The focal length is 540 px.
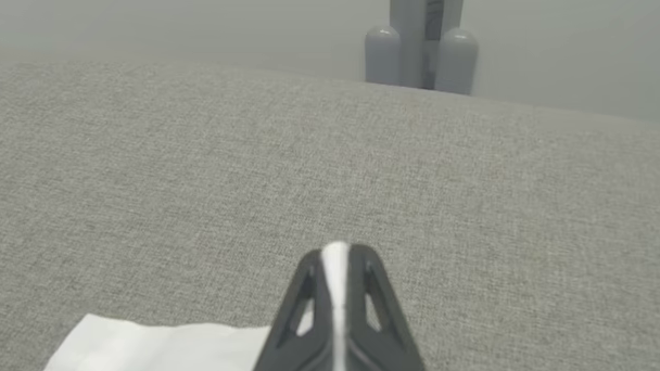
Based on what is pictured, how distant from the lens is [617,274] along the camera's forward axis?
0.714 ft

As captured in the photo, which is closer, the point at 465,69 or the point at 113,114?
the point at 113,114

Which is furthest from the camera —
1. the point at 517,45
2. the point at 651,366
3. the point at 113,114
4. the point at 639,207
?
the point at 517,45

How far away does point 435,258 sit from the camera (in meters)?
0.221

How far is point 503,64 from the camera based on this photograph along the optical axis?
0.540 metres

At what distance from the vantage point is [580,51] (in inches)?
19.72

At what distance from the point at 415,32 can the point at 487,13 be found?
0.074 m

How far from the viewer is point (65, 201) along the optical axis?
9.39 inches

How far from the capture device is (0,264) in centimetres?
21.4

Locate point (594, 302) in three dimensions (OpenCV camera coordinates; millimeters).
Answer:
(102, 45, 209)

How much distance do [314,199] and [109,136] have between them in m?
0.114

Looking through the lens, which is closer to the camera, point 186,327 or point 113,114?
point 186,327

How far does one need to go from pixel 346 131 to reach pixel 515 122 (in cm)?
9.2

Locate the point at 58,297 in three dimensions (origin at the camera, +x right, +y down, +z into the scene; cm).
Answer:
(-10.3, 4.2, 20.3)

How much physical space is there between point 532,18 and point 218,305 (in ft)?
1.384

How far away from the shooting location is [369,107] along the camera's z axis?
296 millimetres

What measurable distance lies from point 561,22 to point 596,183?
290 mm

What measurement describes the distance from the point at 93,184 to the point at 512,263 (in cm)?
18.7

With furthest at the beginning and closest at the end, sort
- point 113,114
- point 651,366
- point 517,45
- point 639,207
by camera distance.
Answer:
point 517,45 > point 113,114 > point 639,207 > point 651,366

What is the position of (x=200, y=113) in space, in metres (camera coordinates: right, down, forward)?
(-0.069, -0.039, 0.288)

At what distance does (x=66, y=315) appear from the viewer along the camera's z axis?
19.9cm

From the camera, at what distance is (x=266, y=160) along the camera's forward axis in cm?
26.1
